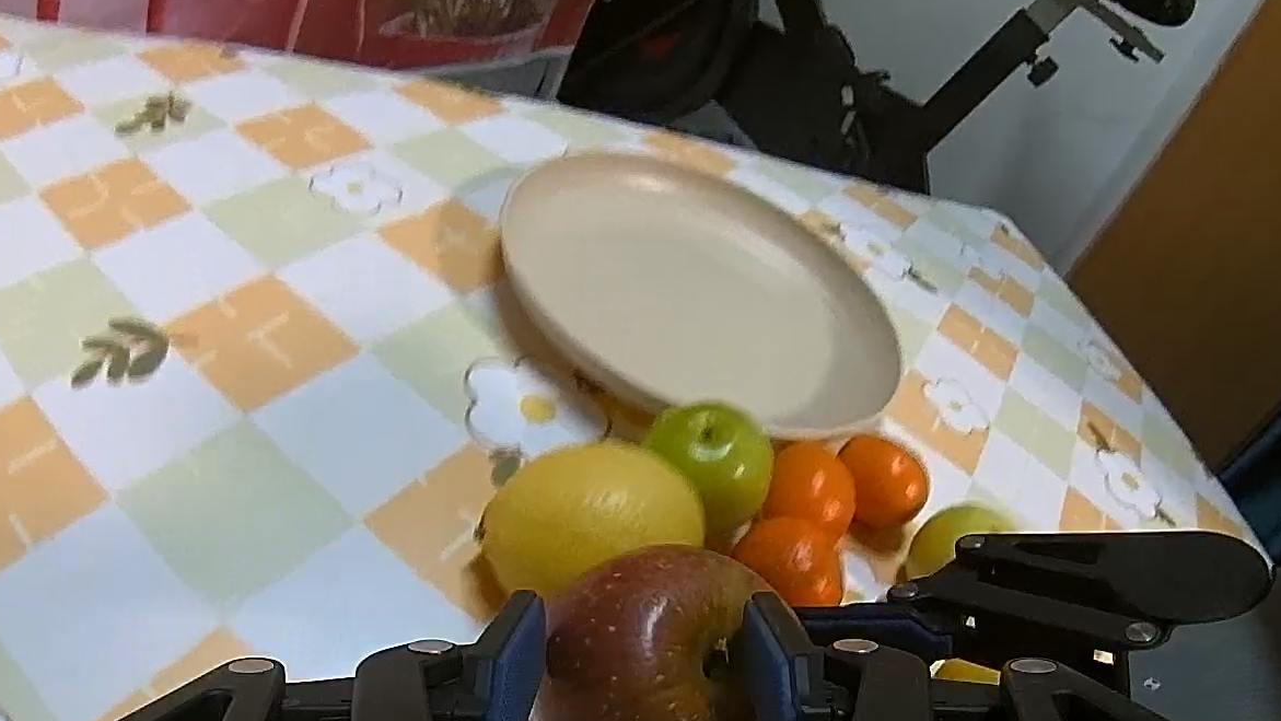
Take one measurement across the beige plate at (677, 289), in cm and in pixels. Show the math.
Physical size ≈ 19.2 cm
Opposite edges: (504, 204), (890, 397)
Size in pixels = √((890 − 504)² + (397 − 204)²) = 432 px
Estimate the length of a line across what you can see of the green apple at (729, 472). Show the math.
Physical size ≈ 4.2 cm
Opposite edges: (679, 406), (757, 509)
Size in pixels = √((757 − 679)² + (509 − 406)²) = 129 px
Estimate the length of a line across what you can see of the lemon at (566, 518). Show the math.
Physical size ≈ 6.1 cm
Opposite edges: (481, 547), (685, 478)
Size in pixels = √((685 − 481)² + (547 − 478)²) = 215 px
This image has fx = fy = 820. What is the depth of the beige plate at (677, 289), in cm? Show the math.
Depth = focal length × physical size / size in pixels = 820 × 19.2 / 432 = 36.4 cm
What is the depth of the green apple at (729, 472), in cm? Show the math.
Depth = focal length × physical size / size in pixels = 820 × 4.2 / 129 = 26.7 cm
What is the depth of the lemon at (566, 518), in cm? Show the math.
Depth = focal length × physical size / size in pixels = 820 × 6.1 / 215 = 23.3 cm
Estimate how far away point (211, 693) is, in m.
0.086
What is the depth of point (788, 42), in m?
1.244
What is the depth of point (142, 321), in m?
0.257
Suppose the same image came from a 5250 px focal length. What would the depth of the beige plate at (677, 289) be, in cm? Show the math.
Depth = focal length × physical size / size in pixels = 5250 × 19.2 / 432 = 233.3 cm
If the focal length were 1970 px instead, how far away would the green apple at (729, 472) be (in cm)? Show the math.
Depth = focal length × physical size / size in pixels = 1970 × 4.2 / 129 = 64.1 cm
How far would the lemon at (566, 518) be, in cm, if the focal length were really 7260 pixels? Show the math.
Depth = focal length × physical size / size in pixels = 7260 × 6.1 / 215 = 206.0 cm
